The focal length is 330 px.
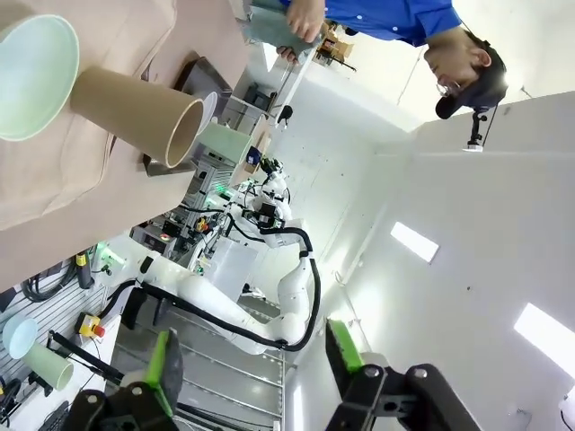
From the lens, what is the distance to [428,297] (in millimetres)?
2387

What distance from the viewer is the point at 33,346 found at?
592 mm

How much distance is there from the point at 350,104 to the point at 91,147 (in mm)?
4143

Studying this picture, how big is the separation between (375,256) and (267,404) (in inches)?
90.23

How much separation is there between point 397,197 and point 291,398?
9.625ft

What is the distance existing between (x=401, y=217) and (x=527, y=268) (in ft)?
6.952

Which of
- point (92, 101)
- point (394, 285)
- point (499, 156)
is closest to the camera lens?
point (92, 101)

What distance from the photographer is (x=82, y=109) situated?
1.085ft

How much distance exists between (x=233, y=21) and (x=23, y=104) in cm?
64.8

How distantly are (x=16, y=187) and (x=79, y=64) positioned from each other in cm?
16.3

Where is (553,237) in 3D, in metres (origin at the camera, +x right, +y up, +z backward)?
(1.517, -0.087, -1.349)

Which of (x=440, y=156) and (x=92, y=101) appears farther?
(x=440, y=156)

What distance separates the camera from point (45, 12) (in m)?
0.208

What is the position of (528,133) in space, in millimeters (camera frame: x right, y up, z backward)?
(1822, 648, -1833)

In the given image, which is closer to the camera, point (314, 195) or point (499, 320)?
point (499, 320)

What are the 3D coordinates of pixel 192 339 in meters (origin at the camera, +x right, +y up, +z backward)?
(-1.185, -1.606, -4.138)

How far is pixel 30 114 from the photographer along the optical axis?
23.4 centimetres

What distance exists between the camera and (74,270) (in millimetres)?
795

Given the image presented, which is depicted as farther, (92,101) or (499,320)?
(499,320)

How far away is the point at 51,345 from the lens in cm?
66.9

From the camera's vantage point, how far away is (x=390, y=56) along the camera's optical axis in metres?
4.308

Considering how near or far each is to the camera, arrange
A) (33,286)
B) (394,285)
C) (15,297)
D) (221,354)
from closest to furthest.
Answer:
(15,297)
(33,286)
(394,285)
(221,354)

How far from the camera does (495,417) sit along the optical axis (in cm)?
117.9
